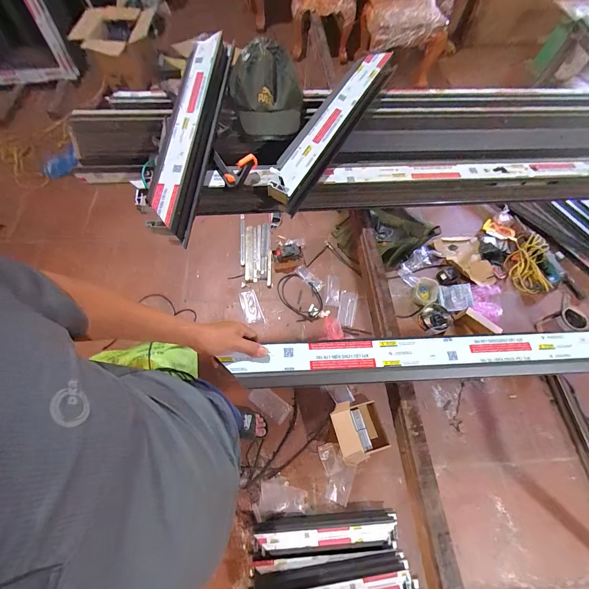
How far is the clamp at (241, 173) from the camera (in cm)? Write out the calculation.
Endpoints: (214, 164), (257, 164)
Physical size ≈ 9.5 cm
Apparent size = 257 - 214 = 43 px
Focal length ≈ 300 px
Depth = focal length × physical size / apparent size = 300 × 9.5 / 43 = 66.3 cm
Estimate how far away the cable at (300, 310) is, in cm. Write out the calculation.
Endpoints: (279, 279), (319, 316)
Physical size ≈ 28.6 cm
Apparent size = √((319 - 279)² + (316 - 279)²) = 54 px
Depth = focal length × physical size / apparent size = 300 × 28.6 / 54 = 158.9 cm
